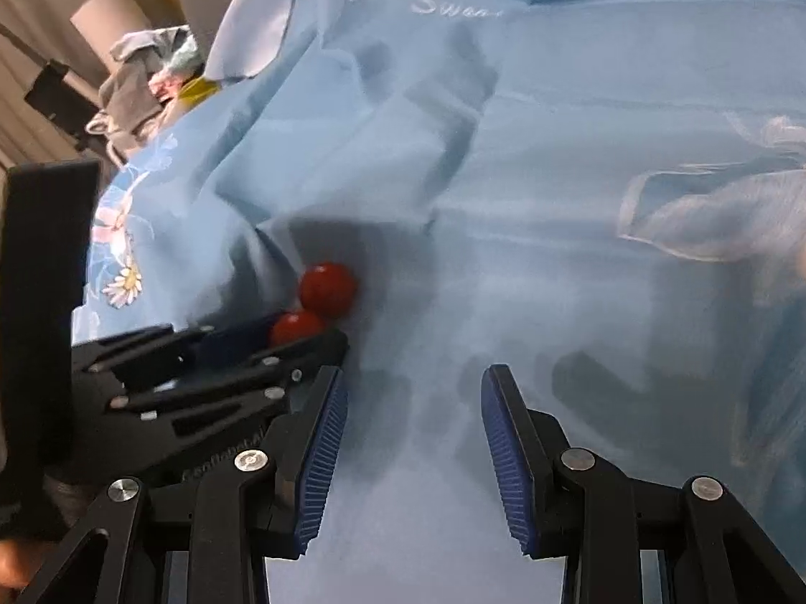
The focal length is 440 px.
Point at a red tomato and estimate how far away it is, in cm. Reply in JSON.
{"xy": [330, 284], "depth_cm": 21.0}
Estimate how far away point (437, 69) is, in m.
0.277
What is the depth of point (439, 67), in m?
0.278
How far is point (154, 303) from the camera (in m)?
0.269
